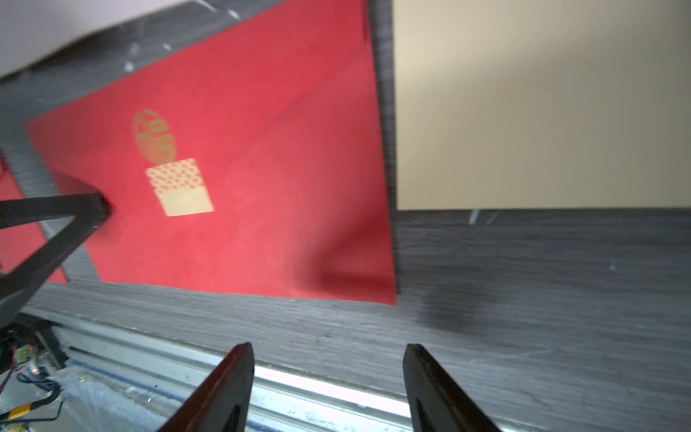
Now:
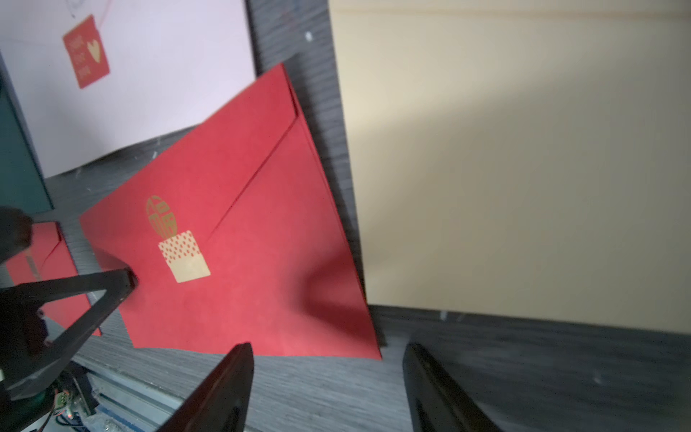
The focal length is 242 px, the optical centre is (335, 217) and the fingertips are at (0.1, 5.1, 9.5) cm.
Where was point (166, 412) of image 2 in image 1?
[152, 356]
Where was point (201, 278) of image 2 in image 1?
[201, 213]
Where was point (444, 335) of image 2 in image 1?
[470, 240]
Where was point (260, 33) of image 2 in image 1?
out of view
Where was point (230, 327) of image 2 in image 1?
[231, 268]
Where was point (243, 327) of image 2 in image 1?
[246, 269]
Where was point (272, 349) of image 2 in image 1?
[279, 290]
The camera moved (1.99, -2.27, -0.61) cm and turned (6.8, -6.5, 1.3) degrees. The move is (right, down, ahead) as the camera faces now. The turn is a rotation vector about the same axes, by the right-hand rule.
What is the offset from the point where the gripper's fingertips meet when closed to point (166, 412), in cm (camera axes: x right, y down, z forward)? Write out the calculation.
Same point in image 1: (152, 356)
Lens distortion: small, but non-square pixels can throw off triangulation
Depth ≈ 21.2 cm
Right of the camera ≈ -14.8 cm
Down from the camera ≈ 16.0 cm
Offset = (right, down, depth) - fingertips = (-14.8, 16.0, 21.2) - (0.1, 5.1, 9.5) = (-14.9, 10.9, 11.7) cm
Is that point where the fingertips would close? no
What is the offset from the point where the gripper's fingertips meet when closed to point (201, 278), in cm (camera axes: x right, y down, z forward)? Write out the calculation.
Same point in image 1: (201, 213)
Lens distortion: small, but non-square pixels can throw off triangulation
Depth ≈ 13.8 cm
Right of the camera ≈ -7.6 cm
Down from the camera ≈ 3.2 cm
Offset = (right, down, depth) - fingertips = (-7.6, 3.2, 13.8) - (0.1, 5.1, 9.5) = (-7.7, -1.9, 4.3) cm
Is that point where the fingertips would close? no
